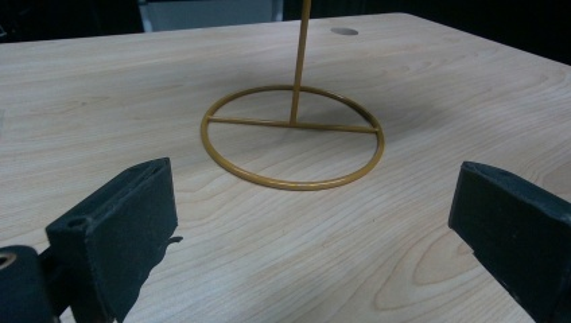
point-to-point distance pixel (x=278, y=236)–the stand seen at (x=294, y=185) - 0.042 meters
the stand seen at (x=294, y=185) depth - 0.202 meters
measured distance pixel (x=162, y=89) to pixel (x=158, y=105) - 0.033 meters
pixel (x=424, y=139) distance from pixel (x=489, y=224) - 0.207 meters
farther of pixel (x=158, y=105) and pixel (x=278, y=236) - pixel (x=158, y=105)
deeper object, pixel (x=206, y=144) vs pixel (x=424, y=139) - pixel (x=424, y=139)
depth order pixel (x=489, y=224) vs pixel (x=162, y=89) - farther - pixel (x=162, y=89)
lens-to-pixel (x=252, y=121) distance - 0.263 meters
